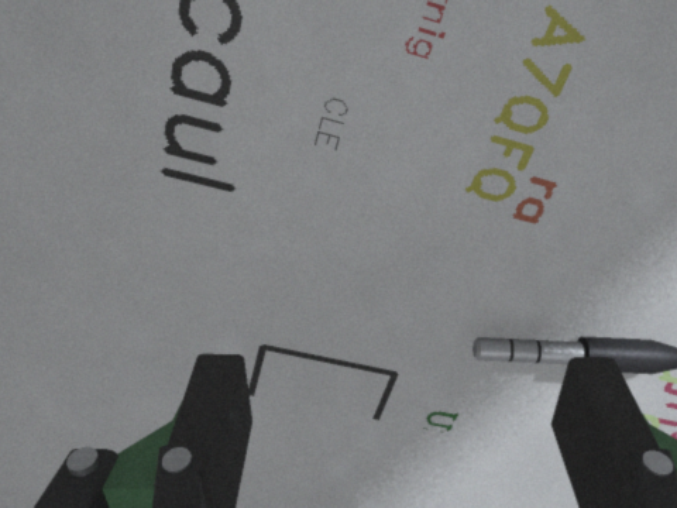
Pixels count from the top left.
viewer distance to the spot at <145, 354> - 6.6 inches
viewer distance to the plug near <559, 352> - 6.1 inches
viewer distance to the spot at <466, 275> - 6.0 inches
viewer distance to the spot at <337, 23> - 4.7 inches
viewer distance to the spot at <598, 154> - 5.2 inches
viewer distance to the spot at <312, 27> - 4.7 inches
